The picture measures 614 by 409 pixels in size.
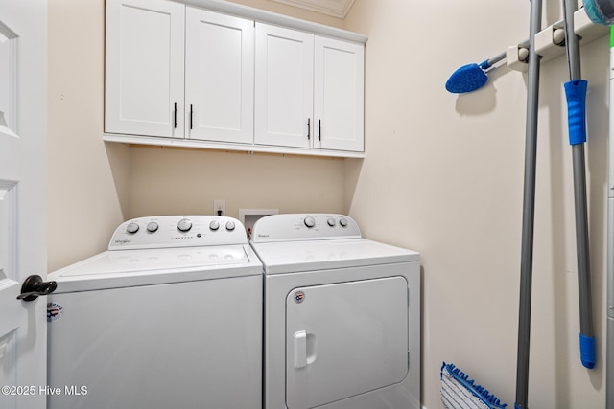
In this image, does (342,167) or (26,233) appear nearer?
(26,233)

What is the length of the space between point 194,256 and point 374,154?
1234 mm

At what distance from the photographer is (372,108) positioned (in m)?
1.62

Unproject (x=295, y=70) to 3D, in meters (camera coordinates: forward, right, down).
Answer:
(1.57, -0.07, -0.88)

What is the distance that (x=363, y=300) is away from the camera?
104 cm

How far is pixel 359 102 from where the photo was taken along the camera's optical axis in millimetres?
1707

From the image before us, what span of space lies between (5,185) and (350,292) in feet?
3.69

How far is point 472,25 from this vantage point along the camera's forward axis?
37.7 inches

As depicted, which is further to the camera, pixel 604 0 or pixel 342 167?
pixel 342 167

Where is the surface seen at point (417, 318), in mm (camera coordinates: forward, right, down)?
(1162, 537, 553)

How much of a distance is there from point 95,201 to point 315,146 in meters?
1.22

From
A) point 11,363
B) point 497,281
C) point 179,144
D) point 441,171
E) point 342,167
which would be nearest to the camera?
point 11,363

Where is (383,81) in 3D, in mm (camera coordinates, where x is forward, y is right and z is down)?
(1508, 479, -772)

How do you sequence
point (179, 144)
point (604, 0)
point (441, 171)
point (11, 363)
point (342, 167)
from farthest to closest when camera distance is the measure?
point (342, 167) → point (179, 144) → point (441, 171) → point (11, 363) → point (604, 0)

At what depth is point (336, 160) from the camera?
205 centimetres

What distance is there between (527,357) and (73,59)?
192cm

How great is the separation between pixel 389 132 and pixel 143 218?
1516 mm

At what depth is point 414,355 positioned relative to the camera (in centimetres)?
115

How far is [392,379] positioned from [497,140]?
1111 mm

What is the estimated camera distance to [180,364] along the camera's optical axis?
842mm

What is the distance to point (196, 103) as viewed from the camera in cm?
138

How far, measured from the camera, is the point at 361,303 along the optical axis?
104 cm
